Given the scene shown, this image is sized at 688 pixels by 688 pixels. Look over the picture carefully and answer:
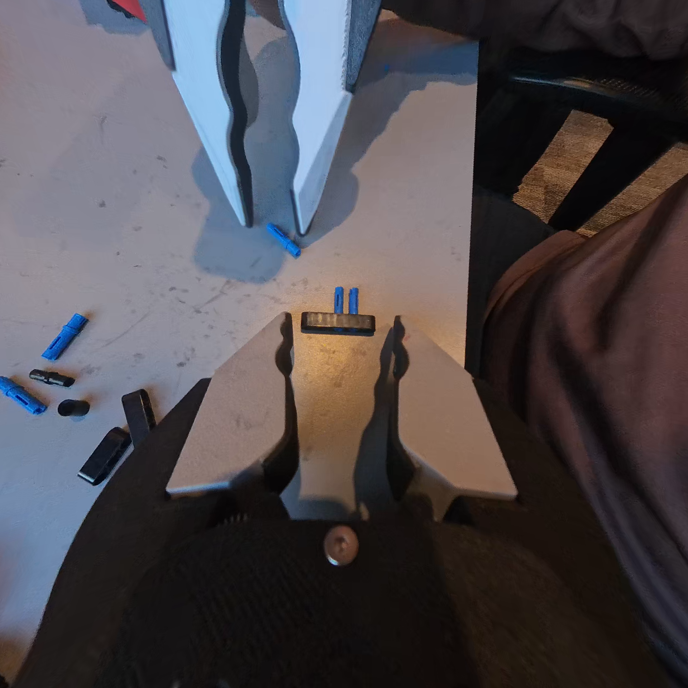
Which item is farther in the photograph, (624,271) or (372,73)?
(372,73)

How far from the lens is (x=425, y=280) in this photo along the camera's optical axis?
169 mm

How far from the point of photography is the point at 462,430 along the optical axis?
0.246 feet

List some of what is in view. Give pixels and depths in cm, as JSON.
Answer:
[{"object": "black chair", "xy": [595, 85], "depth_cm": 22.1}, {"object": "short black beam", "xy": [337, 323], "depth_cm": 15.1}]

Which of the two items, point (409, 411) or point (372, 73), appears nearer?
point (409, 411)

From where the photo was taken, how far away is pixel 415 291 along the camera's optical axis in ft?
0.548

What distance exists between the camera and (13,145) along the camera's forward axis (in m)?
0.163

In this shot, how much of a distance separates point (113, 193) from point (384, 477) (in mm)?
212

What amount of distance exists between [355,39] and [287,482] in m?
0.153

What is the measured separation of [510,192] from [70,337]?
1.253m

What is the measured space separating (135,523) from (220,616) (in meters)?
0.027

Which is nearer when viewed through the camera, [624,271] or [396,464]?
[396,464]

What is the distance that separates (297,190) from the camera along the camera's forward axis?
0.138 meters

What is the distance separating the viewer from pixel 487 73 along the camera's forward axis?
24.6 centimetres

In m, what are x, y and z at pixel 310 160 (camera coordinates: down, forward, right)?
(-0.083, 0.130, -0.015)

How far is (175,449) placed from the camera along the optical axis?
70 mm

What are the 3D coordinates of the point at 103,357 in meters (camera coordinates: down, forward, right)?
(0.007, 0.140, -0.117)

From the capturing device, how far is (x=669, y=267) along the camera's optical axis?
15.3 centimetres
